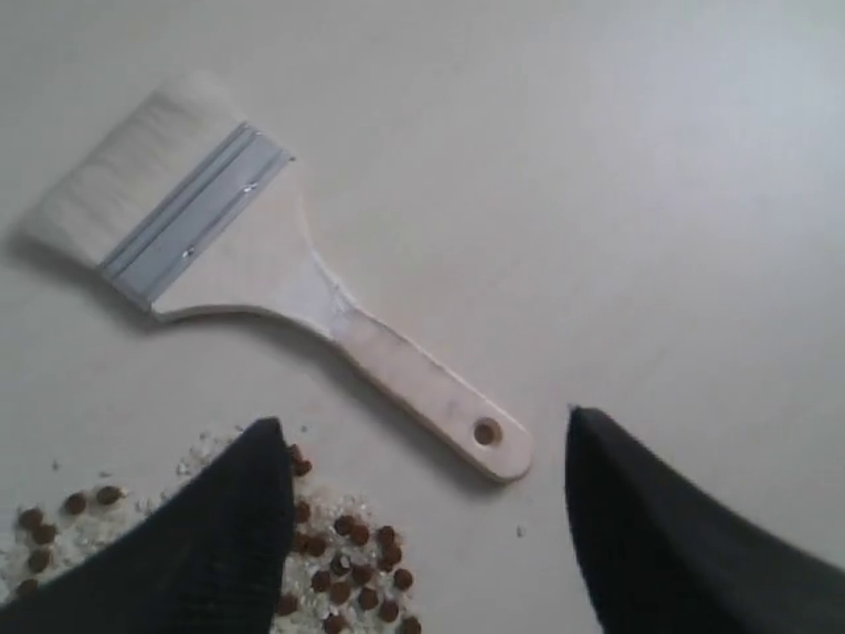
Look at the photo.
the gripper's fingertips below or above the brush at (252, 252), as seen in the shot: below
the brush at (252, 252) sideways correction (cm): 8 left
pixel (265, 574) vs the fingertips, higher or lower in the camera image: lower
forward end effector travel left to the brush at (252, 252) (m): 0.17
